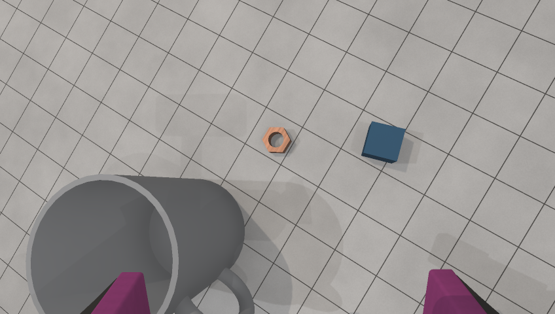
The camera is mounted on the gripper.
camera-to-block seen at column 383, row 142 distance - 22.1 cm
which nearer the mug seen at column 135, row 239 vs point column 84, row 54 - The mug seen at column 135, row 239
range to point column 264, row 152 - 25.9 cm
